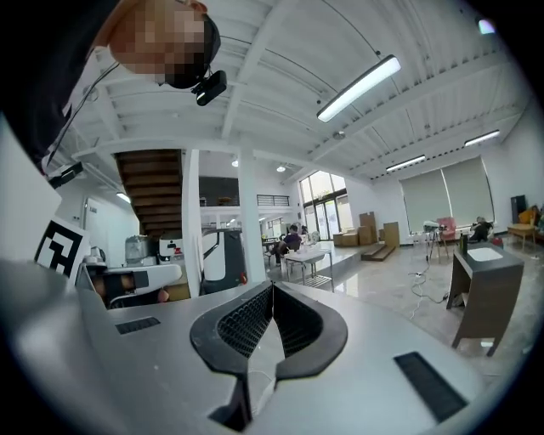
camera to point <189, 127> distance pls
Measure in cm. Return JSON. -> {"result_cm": 144}
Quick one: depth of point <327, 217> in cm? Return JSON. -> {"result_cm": 573}
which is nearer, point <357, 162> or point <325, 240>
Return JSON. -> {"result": "point <357, 162>"}
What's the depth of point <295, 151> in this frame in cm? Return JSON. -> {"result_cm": 240}
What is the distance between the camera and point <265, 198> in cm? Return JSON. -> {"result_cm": 646}
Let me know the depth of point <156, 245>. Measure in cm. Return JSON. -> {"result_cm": 202}
